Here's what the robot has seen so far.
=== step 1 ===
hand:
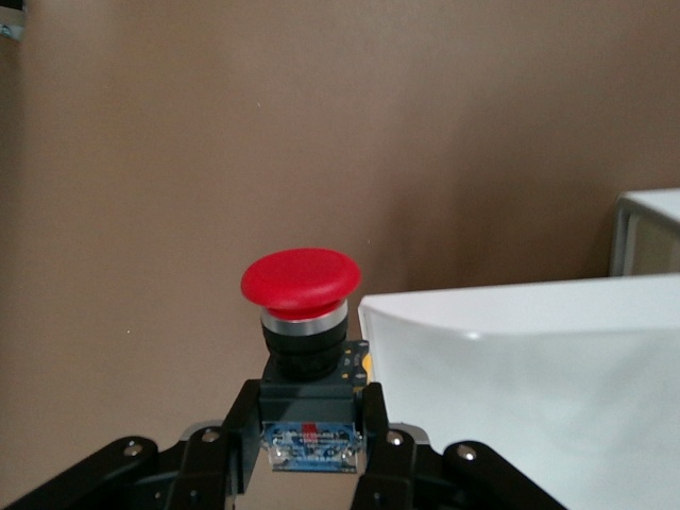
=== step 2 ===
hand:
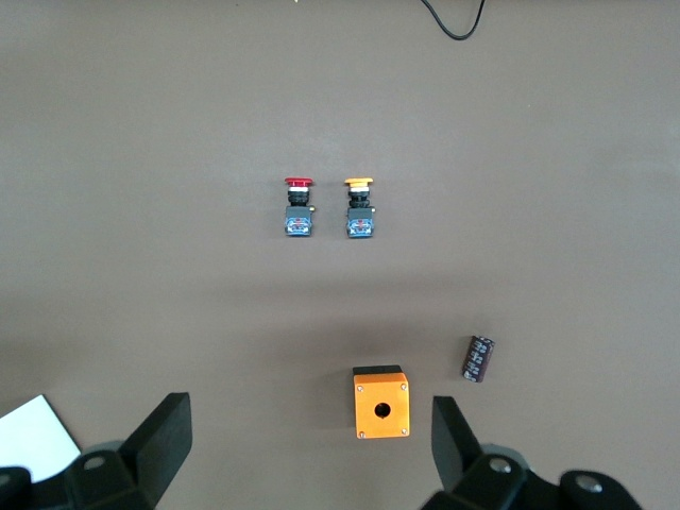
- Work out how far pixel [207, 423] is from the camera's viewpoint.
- 61.2 cm.
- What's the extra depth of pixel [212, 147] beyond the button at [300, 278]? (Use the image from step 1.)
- 27.2 cm.
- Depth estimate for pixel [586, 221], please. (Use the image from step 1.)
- 37.2 cm.
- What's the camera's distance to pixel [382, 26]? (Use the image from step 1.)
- 34.0 cm.
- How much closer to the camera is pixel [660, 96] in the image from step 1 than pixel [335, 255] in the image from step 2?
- 26.4 cm.
